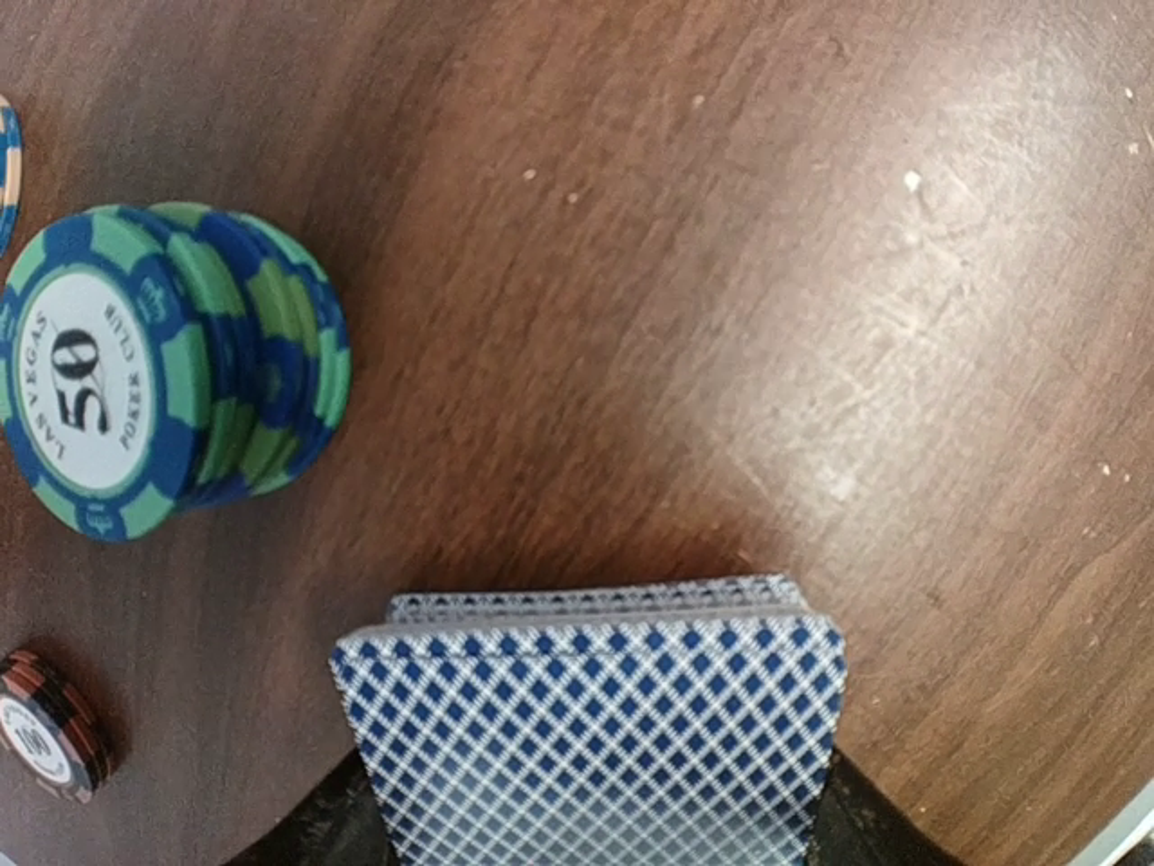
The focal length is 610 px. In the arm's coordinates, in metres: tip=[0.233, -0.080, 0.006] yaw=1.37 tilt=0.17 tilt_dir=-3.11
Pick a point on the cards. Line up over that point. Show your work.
Cards: at (595, 722)
Spot straight below the gripper: (600, 765)
Error right in the image ≈ 0.000 m
Error up in the image ≈ 0.026 m
Image right, in the arm's axes = (cos(yaw), sin(yaw)) = (cos(1.37), sin(1.37)) = (0.199, 0.980)
Image up, in the arm's axes = (-sin(yaw), cos(yaw)) = (-0.980, 0.199)
Move = error right · image right + error up · image up = 0.000 · (0.199, 0.980) + 0.026 · (-0.980, 0.199) = (-0.025, 0.005) m
New position = tip + move = (0.233, -0.080) + (-0.025, 0.005) = (0.208, -0.075) m
Distance to move = √((-0.025)² + 0.005²) = 0.025 m
Lined up already (within 0.02 m)? 0.025 ≥ 0.02, so no
